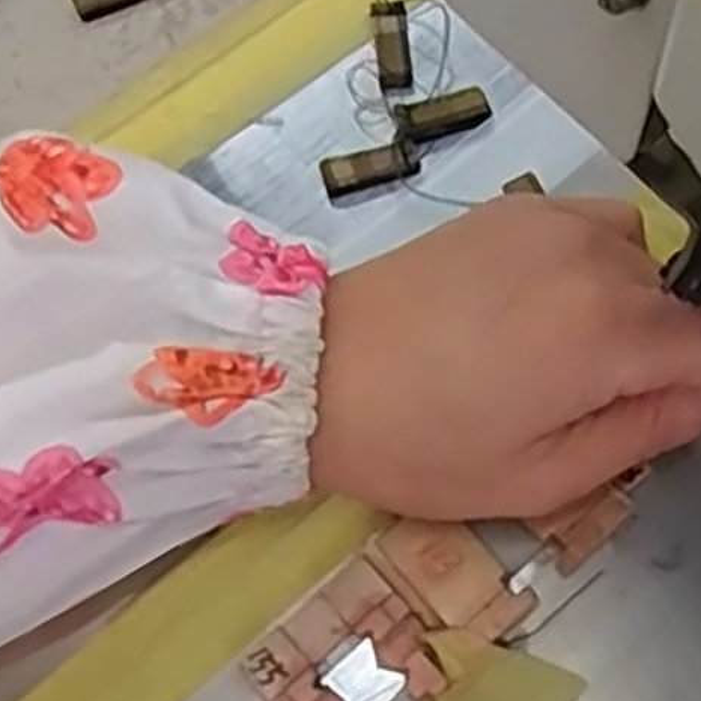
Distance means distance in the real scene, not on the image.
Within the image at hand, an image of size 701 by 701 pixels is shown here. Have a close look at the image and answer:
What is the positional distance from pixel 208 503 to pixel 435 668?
0.064m

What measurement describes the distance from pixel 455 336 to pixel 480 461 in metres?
0.026

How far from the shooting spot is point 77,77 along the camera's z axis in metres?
0.318

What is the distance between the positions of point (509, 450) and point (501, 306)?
0.030 metres

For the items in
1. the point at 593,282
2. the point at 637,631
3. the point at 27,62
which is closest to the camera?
the point at 593,282

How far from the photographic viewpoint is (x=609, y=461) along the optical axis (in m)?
0.232

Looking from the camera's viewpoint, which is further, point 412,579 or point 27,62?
point 27,62

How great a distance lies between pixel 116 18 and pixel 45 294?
0.463 ft

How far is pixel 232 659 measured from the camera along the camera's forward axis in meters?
0.253

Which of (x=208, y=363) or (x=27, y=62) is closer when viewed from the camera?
(x=208, y=363)

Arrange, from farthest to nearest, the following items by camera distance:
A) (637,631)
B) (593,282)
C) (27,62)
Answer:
1. (27,62)
2. (637,631)
3. (593,282)

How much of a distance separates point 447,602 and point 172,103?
15.9cm

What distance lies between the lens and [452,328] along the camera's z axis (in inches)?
8.59

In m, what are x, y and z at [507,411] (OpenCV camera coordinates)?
(0.031, 0.012, 0.215)

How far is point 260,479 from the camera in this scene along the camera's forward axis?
0.225m

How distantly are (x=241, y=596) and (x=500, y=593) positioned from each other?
0.196 feet

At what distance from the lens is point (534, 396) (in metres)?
0.213

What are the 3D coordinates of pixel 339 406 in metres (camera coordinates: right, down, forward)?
(-0.002, 0.011, 0.224)

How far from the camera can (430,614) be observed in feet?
0.820

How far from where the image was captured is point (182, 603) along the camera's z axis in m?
0.256

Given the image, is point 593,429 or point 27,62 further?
point 27,62

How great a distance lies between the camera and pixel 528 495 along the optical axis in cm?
22.9

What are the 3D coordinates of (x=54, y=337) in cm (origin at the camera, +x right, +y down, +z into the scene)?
(-5.5, -0.2, 21.3)
